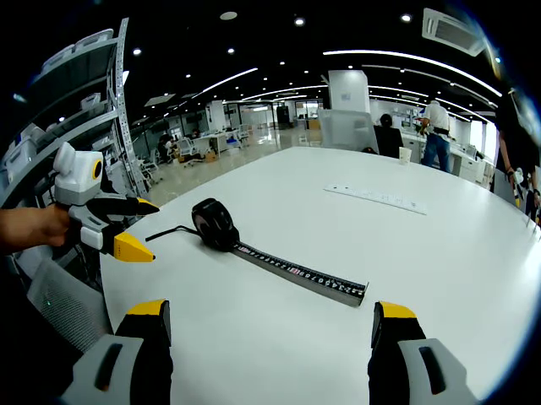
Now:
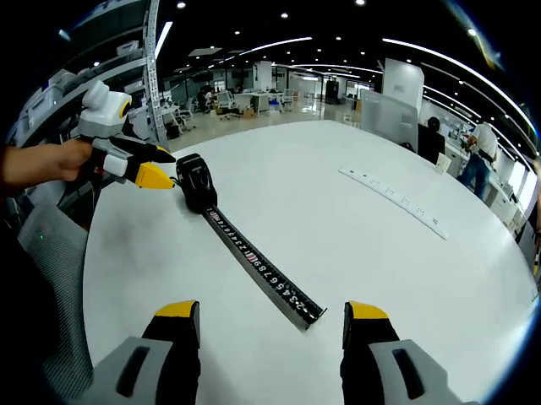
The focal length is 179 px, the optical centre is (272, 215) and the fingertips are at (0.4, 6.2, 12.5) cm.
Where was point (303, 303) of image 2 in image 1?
[349, 287]
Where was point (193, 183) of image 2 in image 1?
[218, 224]
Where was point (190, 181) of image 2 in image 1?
[215, 223]
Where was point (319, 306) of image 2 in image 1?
[362, 284]
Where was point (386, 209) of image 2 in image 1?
[373, 209]
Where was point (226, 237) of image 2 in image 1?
[265, 263]
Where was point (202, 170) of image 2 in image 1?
[224, 211]
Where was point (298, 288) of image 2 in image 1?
[341, 279]
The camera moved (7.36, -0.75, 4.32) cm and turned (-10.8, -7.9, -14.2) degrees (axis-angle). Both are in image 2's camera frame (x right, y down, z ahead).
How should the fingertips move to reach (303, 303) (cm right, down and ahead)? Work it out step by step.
Match in image 1: (349, 287)
Lens distortion: too large to triangulate
Depth ≈ 15.7 cm
Right of the camera ≈ 2.9 cm
Down from the camera ≈ 8.5 cm
From the fingertips = (right, down, depth) - fingertips = (2.9, 8.5, 15.7) - (0.4, 6.2, 12.5) = (2.5, 2.3, 3.2) cm
If I closed now, would that point be between the fingertips? no
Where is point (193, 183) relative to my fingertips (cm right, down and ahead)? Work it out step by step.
Match in image 1: (218, 224)
Lens distortion: too large to triangulate
Depth ≈ 25.3 cm
Right of the camera ≈ -12.2 cm
Down from the camera ≈ -5.0 cm
From the fingertips = (right, down, depth) - fingertips = (-12.2, -5.0, 25.3) - (0.4, 6.2, 12.5) = (-12.6, -11.2, 12.8) cm
If I closed now, would that point be between the fingertips? no
